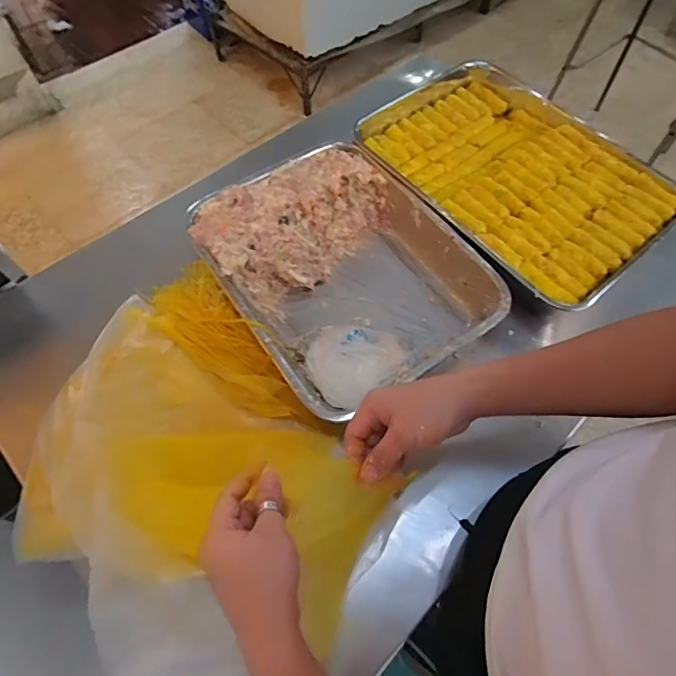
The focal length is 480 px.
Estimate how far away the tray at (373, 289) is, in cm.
70.4
